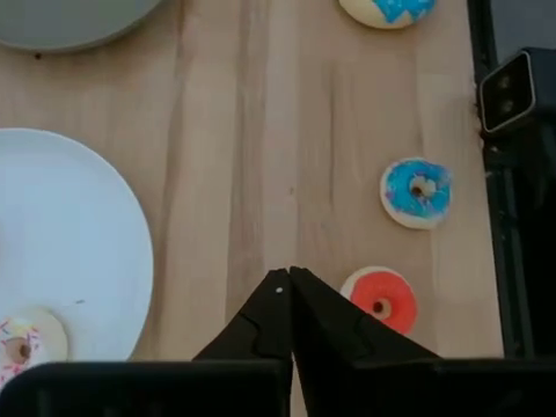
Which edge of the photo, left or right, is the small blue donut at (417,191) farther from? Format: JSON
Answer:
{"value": "left"}
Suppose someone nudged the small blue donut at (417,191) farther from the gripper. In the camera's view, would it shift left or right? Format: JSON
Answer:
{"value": "right"}
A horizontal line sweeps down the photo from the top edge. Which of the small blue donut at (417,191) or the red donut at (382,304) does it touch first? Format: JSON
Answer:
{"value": "the small blue donut"}
